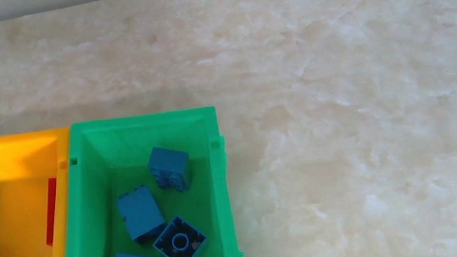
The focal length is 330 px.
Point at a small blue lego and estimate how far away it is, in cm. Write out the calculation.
Position in the image: (167, 164)
Edge pixels: (149, 166), (187, 172)
Size in the image = sqrt((187 - 149)^2 + (172 - 166)^2) = 38 px
Actual size: about 3.3 cm
Depth = focal length * actual size / size in the image = 330 * 3.3 / 38 = 28.7 cm
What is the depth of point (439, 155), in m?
0.311
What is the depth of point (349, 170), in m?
0.315
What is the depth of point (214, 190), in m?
0.243
